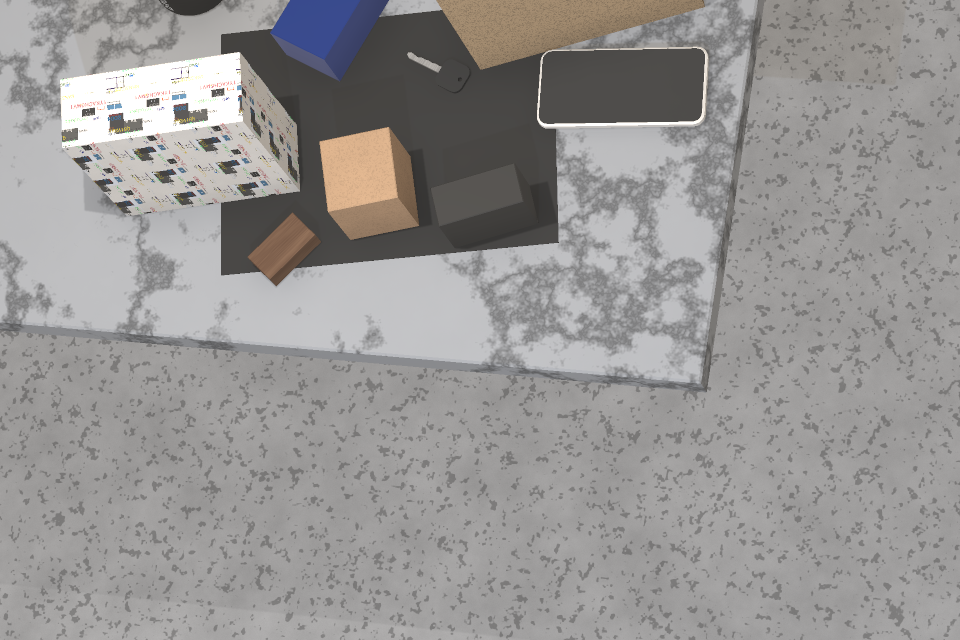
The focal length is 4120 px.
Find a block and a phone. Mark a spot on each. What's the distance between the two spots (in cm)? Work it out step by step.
Block: at (284, 249), depth ≈ 350.1 cm
Phone: at (623, 87), depth ≈ 348.8 cm
Difference across the image ≈ 31.9 cm
Depth difference = 350.1 − 348.8 = 1.3 cm
Distance = √(difference across the image² + depth difference²) = √(31.9² + 1.3²) = 31.9 cm
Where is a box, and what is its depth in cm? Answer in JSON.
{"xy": [369, 183], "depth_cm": 344.2}
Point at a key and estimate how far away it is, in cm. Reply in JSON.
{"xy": [446, 73], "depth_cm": 353.5}
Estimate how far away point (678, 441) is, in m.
4.13
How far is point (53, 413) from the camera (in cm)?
430.4
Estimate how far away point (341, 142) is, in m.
3.46
